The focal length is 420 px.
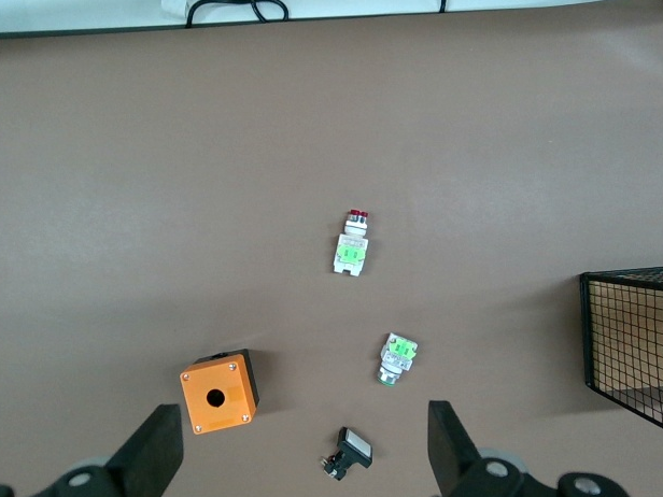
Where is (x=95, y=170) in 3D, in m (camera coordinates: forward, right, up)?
(0.549, -0.311, 0.103)

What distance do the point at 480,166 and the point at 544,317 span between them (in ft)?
0.731

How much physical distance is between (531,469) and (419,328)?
252mm

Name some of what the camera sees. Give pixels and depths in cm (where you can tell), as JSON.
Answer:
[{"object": "wooden-topped black wire basket stand", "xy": [633, 341]}, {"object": "red button", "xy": [353, 243], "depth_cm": 53.4}]

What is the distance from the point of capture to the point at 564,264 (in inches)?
22.00

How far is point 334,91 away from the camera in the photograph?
1.809 feet

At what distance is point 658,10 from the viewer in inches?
21.86

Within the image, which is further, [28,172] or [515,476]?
[28,172]

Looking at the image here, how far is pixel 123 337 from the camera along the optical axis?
553 mm

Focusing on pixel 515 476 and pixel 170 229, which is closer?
pixel 515 476

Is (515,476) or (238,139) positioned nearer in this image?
(515,476)

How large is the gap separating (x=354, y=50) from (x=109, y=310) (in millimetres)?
474

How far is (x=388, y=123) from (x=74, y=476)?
0.521 meters

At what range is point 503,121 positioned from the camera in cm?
55.5

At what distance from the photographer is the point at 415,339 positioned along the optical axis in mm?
558

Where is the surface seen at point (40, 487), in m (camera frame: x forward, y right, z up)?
(0.554, -0.391, -0.322)

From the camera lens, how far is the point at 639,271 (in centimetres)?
53.8

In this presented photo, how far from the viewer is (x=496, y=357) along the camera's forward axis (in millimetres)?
560
